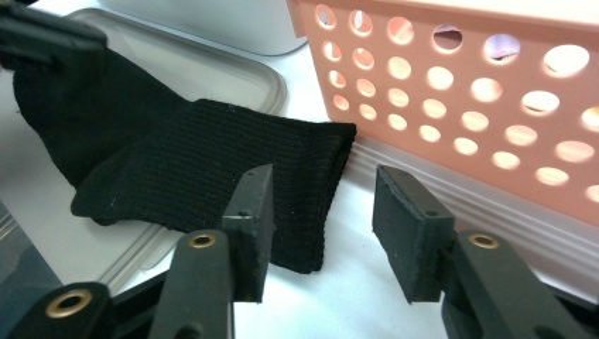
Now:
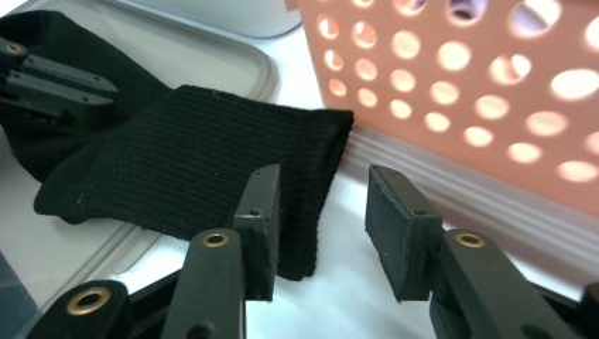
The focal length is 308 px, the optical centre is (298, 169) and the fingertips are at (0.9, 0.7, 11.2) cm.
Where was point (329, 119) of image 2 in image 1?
[334, 131]
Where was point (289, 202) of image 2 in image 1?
[300, 205]
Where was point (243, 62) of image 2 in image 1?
[255, 79]
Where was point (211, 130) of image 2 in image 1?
[228, 141]
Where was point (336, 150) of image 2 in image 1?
[341, 158]
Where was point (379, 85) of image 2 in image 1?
[377, 101]
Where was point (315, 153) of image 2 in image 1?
[322, 161]
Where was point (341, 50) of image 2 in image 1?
[343, 70]
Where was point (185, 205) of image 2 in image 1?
[207, 208]
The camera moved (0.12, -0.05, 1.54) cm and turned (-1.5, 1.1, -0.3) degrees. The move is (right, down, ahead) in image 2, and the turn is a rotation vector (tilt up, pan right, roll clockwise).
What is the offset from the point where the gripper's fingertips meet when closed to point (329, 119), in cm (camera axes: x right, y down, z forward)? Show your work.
In image 1: (334, 131)
Lens distortion: small
Corrected for the turn = (334, 131) rotated by (1.5, -1.1, 0.3) degrees = (328, 123)
Parallax in y = 123 - 119 = 4 px, too small to triangulate
Estimated depth ≈ 12.7 cm
Right of the camera = (x - centre x) * depth / focal length = (329 - 298) * 12.7 / 308 = 1.3 cm
Down from the camera = (y - centre y) * depth / focal length = (119 - 169) * 12.7 / 308 = -2.1 cm
Offset = (right, down, depth) - fingertips = (1.3, -2.1, 12.7) - (0.9, 0.7, 11.2) = (0.4, -2.8, 1.5) cm
Between the fingers? no
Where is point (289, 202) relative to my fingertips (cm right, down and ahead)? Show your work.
In image 1: (300, 205)
Lens distortion: small
Corrected for the turn = (300, 205) rotated by (1.5, -1.1, 0.3) degrees = (294, 197)
Parallax in x = 294 - 289 = 5 px, too small to triangulate
Estimated depth ≈ 10.5 cm
Right of the camera = (x - centre x) * depth / focal length = (289 - 298) * 10.5 / 308 = -0.3 cm
Down from the camera = (y - centre y) * depth / focal length = (202 - 169) * 10.5 / 308 = 1.1 cm
Offset = (right, down, depth) - fingertips = (-0.3, 1.1, 10.5) - (0.9, 0.7, 11.2) = (-1.2, 0.4, -0.7) cm
Between the fingers? yes
